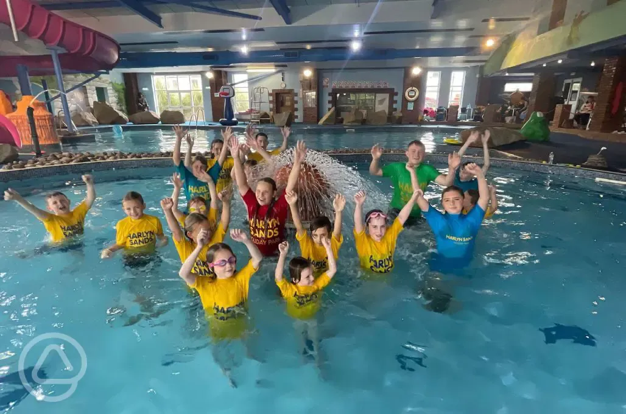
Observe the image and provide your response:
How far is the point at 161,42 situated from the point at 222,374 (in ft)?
58.2

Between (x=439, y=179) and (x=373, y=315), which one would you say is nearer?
(x=373, y=315)

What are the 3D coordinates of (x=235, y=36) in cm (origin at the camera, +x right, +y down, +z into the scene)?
(-324, -719, 1513)

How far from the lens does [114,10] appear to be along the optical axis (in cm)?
1243

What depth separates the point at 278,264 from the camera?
283 cm

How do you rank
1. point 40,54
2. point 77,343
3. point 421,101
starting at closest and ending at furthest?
point 77,343 < point 40,54 < point 421,101

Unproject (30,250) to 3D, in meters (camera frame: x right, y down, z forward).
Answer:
(-3.70, 0.57, 4.70)

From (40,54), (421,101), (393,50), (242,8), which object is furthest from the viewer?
(421,101)

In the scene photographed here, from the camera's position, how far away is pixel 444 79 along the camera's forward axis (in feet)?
86.3

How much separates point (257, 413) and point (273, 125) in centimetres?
2140

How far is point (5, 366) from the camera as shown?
9.07 feet

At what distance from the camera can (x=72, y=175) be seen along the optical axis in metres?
8.82

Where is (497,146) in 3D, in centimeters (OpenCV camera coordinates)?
(610, -201, 1190)

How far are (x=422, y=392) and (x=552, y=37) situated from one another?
12.1 meters

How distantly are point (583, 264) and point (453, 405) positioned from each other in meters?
3.06

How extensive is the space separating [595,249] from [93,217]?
296 inches

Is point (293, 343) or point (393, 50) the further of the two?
point (393, 50)

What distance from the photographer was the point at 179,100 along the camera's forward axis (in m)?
28.2

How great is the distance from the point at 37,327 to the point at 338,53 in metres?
17.9

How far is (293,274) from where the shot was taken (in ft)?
9.64

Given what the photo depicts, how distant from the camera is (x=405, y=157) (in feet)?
34.9

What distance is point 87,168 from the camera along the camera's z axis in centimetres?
909
